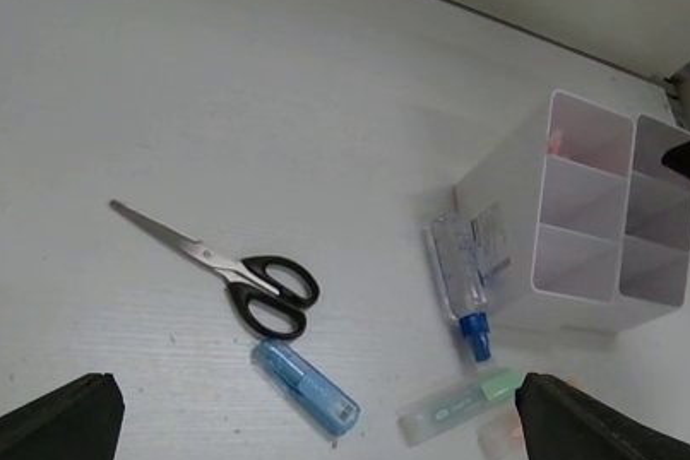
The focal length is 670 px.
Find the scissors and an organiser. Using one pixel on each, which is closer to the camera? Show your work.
Scissors: at (250, 286), depth ≈ 46.8 cm
Organiser: at (582, 223), depth ≈ 58.9 cm
Comparison: 46.8 < 58.9
Answer: scissors
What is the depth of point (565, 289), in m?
0.591
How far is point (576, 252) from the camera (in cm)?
55.9
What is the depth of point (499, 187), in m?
0.561
